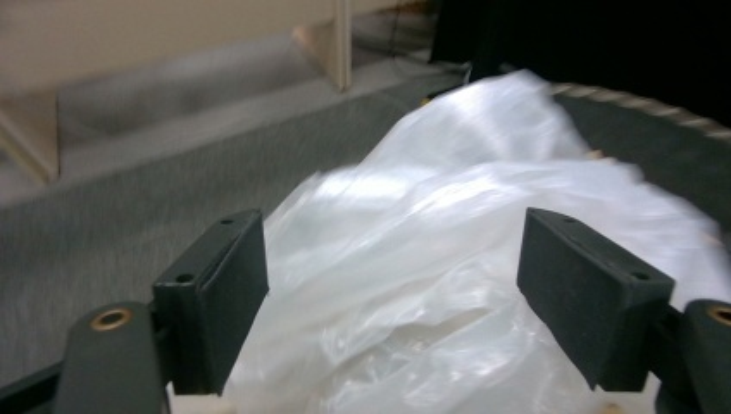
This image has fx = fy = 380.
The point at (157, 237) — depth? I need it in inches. ~46.6 inches
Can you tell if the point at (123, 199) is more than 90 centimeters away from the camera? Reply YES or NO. YES
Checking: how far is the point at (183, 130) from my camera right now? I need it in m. ~1.514 meters
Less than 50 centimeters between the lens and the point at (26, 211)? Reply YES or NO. NO
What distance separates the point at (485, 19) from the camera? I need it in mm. ~1273 millimeters
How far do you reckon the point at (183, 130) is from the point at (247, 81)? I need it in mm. ~405 millimeters
